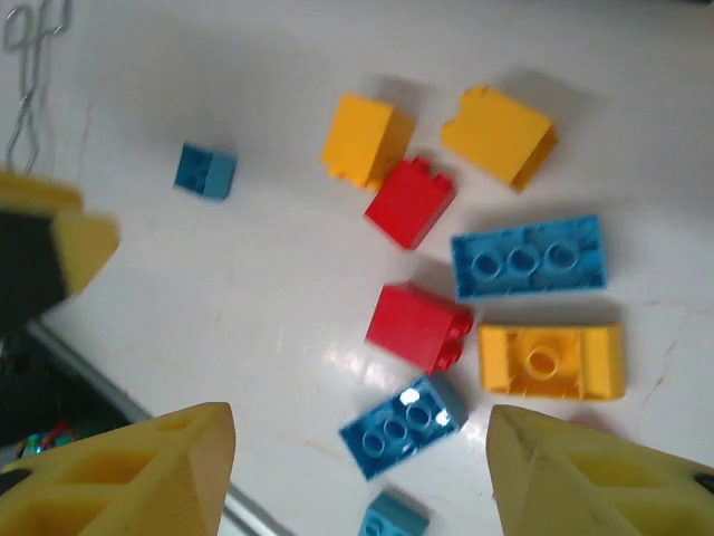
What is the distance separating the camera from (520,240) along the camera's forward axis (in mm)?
200

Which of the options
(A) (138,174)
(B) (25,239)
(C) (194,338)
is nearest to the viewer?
(B) (25,239)

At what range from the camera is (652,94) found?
0.618 feet

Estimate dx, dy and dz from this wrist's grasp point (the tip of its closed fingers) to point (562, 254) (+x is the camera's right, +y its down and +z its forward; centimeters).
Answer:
(8.9, -4.0, 9.6)

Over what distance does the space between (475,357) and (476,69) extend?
14.9cm

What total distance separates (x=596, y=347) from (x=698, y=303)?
46mm

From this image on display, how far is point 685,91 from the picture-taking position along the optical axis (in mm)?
183

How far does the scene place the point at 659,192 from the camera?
18.8cm

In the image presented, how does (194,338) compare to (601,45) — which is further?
(194,338)

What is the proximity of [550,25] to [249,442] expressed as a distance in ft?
1.011

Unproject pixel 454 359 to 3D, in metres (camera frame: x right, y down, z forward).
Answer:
(0.051, 0.046, 0.223)

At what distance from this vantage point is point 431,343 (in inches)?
8.17

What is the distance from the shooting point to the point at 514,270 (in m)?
0.196

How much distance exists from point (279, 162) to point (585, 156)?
0.179 m

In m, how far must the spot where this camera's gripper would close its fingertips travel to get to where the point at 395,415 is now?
0.144

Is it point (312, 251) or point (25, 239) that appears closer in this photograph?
point (25, 239)

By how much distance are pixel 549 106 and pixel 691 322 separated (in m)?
0.114

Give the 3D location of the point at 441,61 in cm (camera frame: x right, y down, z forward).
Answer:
(4.6, -11.0, 23.3)

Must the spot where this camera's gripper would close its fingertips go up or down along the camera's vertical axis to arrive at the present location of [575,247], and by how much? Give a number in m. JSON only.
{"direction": "up", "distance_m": 0.042}

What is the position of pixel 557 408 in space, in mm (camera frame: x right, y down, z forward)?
(97, 67, 210)

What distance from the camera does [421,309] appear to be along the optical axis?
209mm

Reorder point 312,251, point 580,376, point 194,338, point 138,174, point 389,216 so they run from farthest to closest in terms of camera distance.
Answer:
point 138,174
point 194,338
point 312,251
point 389,216
point 580,376

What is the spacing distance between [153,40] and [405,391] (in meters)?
0.330

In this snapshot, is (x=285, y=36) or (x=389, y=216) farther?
(x=285, y=36)

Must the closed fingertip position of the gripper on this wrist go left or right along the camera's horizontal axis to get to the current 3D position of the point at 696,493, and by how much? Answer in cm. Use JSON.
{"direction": "right", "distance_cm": 4.5}

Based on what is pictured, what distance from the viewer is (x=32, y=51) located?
0.429 meters

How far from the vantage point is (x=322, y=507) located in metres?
0.278
